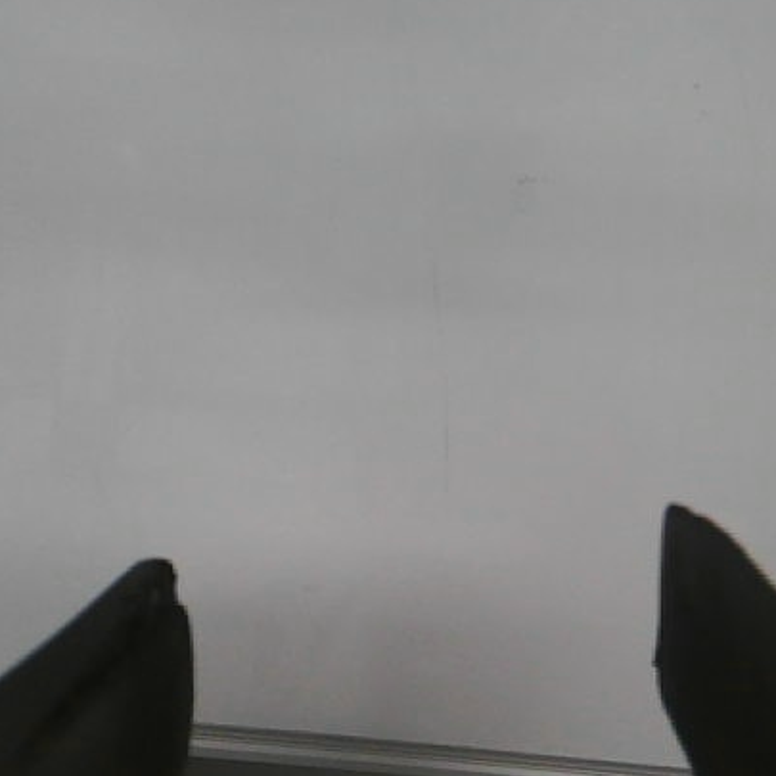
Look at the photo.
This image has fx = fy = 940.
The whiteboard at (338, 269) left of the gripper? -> Yes
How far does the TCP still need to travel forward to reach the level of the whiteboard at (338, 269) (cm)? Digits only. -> 19.8
